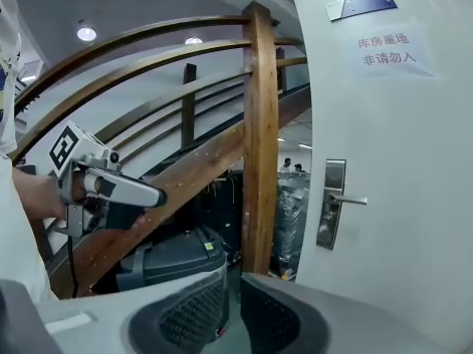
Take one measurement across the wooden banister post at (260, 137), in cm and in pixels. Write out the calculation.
Real size ≈ 18.6 cm
Opposite edges: (244, 137), (277, 137)
Size in pixels = 277 - 244 = 33 px
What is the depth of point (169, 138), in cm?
185.3
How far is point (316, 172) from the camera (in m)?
0.519
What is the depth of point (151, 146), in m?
1.745
